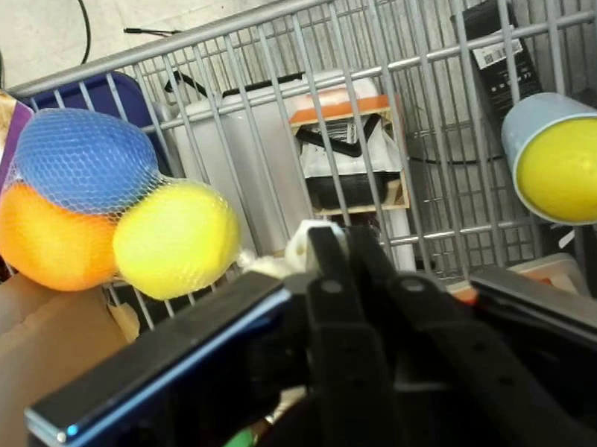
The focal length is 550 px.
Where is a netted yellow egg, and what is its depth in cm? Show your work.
Location: (178, 231)
Edges: (126, 280), (227, 202)
Span in the image = sqrt((227 - 126)**2 + (280 - 202)**2) = 128 px
Real span ~ 7.6 cm
Depth = focal length * real span / span in the image = 550 * 7.6 / 128 = 32.7 cm
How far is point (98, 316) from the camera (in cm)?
39.5
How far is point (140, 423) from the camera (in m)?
0.092
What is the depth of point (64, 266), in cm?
33.0
